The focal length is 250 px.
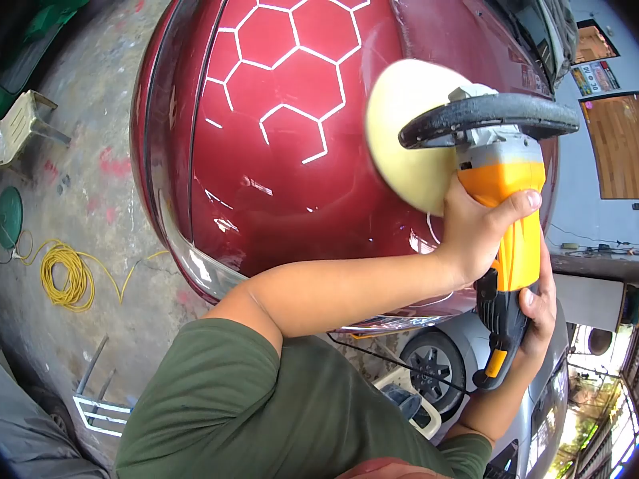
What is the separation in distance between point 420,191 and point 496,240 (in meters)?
0.14

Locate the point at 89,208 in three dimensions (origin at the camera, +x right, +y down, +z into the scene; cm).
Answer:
(-127.3, -18.2, 91.0)

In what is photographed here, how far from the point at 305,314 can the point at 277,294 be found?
0.04 m

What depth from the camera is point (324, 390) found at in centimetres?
22.6

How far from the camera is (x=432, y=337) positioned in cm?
165.3

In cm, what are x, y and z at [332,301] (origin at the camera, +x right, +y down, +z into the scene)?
(1.4, 6.6, 25.7)

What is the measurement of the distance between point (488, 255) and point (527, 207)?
0.06 metres

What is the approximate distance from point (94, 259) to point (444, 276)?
1.53m

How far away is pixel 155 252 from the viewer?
3.707ft

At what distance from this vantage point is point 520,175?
0.16m

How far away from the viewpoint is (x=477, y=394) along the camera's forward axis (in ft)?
0.95

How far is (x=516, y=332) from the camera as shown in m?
0.20

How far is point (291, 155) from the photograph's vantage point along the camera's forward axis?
0.51 m

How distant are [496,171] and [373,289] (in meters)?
0.17

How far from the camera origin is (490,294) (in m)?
0.21

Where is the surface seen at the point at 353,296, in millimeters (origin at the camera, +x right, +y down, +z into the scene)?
(35, 59, 251)

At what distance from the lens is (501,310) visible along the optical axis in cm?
20.3
